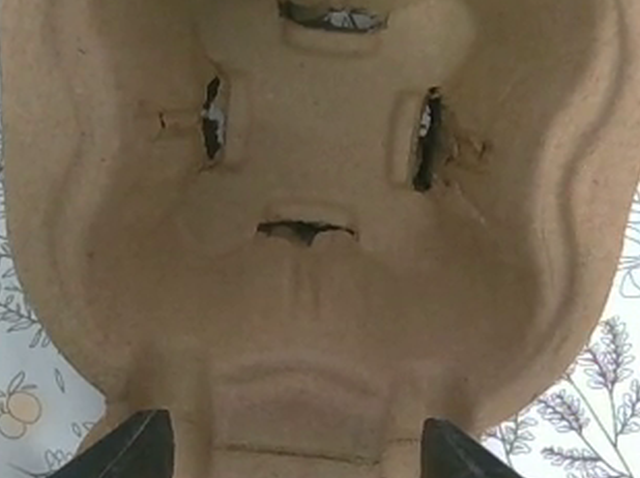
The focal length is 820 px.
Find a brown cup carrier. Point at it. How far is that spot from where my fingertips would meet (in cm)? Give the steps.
Where the fingertips would meet: pixel (293, 437), depth ≈ 14.9 cm
Brown cup carrier: pixel (332, 81), depth ≈ 16.7 cm
Forward = object depth − fingertip depth = 16.7 − 14.9 = 1.8 cm
Right of the fingertips ≈ 0.8 cm
Down from the fingertips ≈ -7.1 cm
Straight-line distance = √(forward² + right² + down²) = √(1.8² + 0.8² + (-7.1)²) = 7.4 cm
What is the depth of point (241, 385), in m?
0.149
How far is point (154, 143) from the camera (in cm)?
14.8
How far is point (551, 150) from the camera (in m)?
0.135
